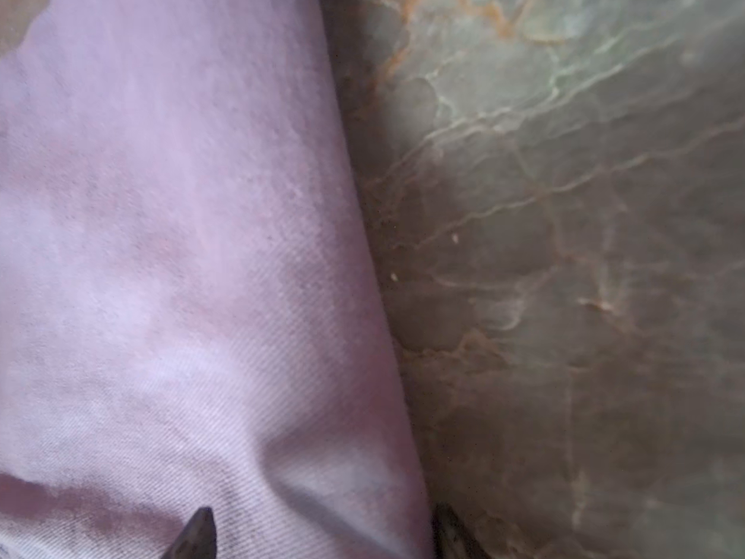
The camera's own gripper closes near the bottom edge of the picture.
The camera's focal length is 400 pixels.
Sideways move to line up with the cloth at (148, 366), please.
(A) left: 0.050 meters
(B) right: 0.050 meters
(A)
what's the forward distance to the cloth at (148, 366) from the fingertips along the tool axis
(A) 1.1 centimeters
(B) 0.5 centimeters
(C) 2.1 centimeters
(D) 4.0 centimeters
(D)
